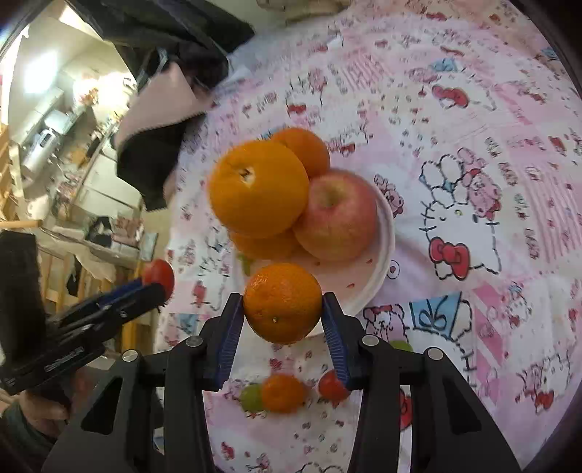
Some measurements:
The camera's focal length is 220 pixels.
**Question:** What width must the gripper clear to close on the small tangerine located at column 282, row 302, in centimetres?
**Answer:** 4.0 cm

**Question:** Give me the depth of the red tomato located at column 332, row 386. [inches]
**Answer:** 6.5 in

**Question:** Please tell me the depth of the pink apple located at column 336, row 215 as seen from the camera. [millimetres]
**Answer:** 176 mm

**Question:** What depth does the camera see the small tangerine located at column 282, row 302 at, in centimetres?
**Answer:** 10.3 cm

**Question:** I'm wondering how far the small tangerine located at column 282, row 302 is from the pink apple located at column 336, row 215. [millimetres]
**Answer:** 99 mm

